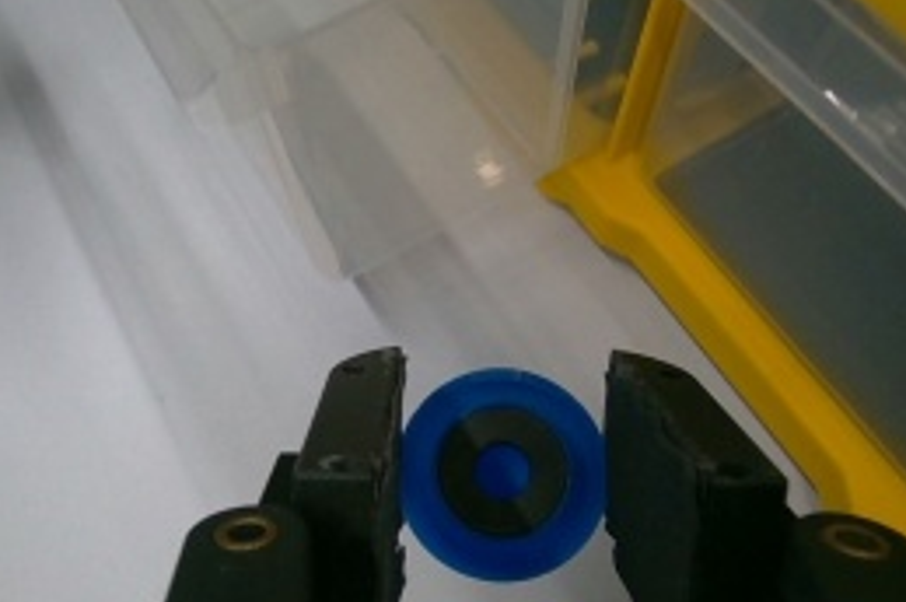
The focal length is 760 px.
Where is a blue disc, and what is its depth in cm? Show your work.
Position in the image: (505, 449)
Edge pixels: (503, 369), (503, 579)
Apparent span = 579 - 369 = 210 px
Actual span ≈ 2.4 cm
Distance = focal length * actual span / apparent span = 760 * 2.4 / 210 = 8.7 cm
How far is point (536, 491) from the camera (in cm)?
8.8
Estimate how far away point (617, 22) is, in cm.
16.5
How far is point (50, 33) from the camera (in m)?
0.27
